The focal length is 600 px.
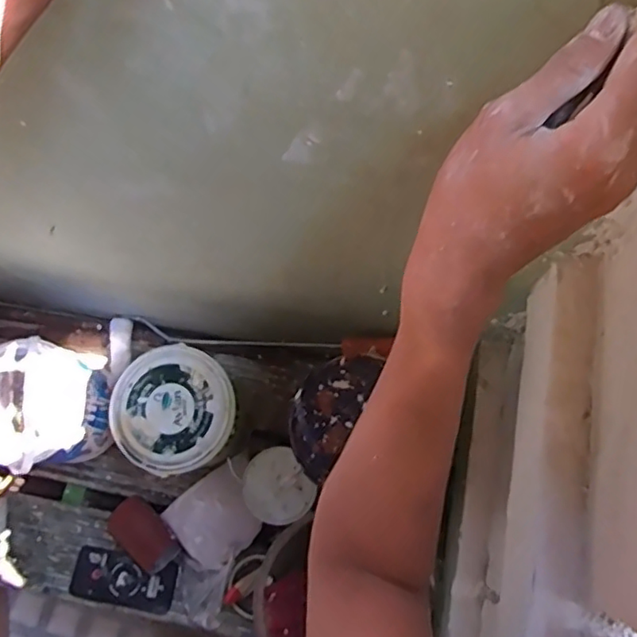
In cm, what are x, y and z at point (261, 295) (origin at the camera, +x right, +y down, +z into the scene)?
(-8.0, -3.3, 84.6)

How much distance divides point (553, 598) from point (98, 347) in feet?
2.78

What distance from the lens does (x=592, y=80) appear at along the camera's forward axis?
26.1cm

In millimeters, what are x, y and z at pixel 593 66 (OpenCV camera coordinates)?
(118, -108, 258)

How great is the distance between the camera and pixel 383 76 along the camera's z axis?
38.2 centimetres

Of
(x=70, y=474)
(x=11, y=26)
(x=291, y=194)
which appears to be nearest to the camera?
(x=11, y=26)

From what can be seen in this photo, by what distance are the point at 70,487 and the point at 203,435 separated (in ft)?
1.12

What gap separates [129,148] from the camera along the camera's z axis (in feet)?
1.77

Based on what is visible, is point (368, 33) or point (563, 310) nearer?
point (368, 33)

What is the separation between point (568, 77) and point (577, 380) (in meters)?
0.31

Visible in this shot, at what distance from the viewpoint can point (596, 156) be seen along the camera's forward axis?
245 mm

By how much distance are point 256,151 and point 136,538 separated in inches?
26.67

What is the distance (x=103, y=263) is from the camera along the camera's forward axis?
2.744ft

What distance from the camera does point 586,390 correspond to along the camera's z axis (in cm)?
50.0

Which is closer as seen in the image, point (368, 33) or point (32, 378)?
point (368, 33)

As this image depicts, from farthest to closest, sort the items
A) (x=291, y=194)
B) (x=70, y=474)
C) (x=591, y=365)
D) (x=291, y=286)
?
(x=70, y=474)
(x=291, y=286)
(x=291, y=194)
(x=591, y=365)

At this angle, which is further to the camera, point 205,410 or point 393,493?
point 205,410

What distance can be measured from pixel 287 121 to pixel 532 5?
0.19 m

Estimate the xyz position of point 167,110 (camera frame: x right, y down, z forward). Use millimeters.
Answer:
(-117, -161, 466)

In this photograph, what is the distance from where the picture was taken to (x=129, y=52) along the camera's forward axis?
0.41m

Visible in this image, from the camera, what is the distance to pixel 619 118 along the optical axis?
0.24 m

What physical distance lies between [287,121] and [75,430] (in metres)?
0.63

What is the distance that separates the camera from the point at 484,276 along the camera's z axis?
0.956 feet
